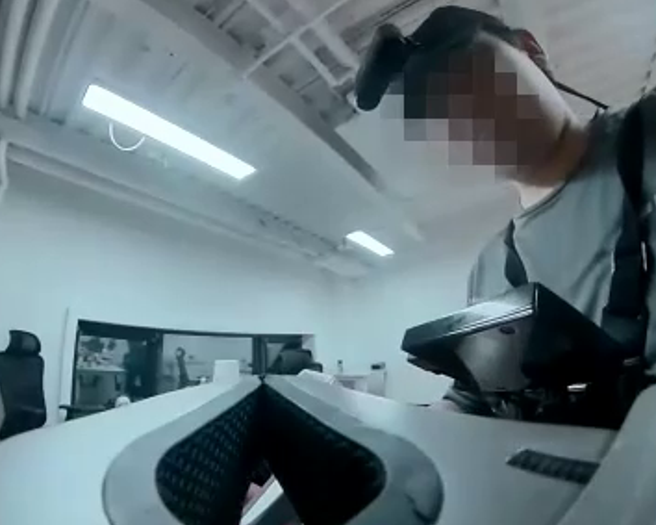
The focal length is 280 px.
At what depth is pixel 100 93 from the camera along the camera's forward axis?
0.969 metres

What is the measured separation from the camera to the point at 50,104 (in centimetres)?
137.5

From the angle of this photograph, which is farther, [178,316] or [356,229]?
[356,229]

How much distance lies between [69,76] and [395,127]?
8.539 feet

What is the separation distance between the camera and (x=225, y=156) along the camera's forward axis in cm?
170.0

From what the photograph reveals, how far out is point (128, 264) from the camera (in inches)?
93.53

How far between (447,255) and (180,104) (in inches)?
162.75

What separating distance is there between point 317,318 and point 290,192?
2.795m

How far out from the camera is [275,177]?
2.833 metres

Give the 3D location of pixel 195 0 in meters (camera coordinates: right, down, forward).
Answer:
(-0.703, -1.523, 1.088)

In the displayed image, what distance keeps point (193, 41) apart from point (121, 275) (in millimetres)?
2244

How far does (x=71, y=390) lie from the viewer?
67.30 inches

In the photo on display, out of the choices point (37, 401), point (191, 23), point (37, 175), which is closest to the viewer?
point (191, 23)

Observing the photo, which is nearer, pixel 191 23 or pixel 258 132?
pixel 191 23

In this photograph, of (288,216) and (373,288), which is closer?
(288,216)

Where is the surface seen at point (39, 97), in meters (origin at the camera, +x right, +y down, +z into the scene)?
(-2.264, -1.298, 1.259)

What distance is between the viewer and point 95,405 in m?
1.940

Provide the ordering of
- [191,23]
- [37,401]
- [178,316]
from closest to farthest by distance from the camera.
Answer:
[191,23] → [37,401] → [178,316]

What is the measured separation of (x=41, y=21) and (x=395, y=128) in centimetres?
242.3

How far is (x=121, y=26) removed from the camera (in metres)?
1.079

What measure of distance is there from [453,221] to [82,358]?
5.109 m

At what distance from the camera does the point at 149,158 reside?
2072 mm

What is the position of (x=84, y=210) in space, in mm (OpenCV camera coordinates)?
(-2290, -448, 1997)
